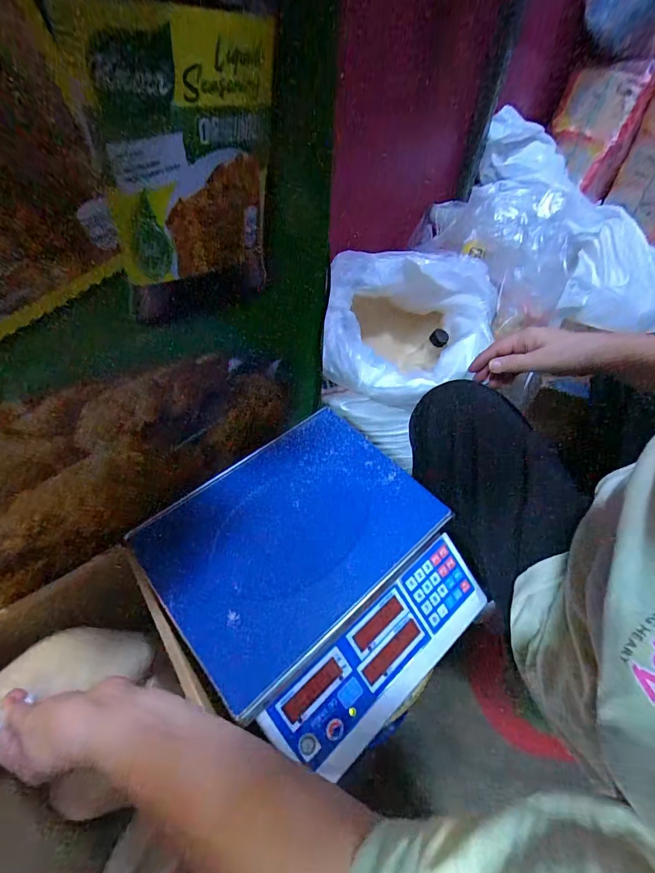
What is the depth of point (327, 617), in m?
0.428
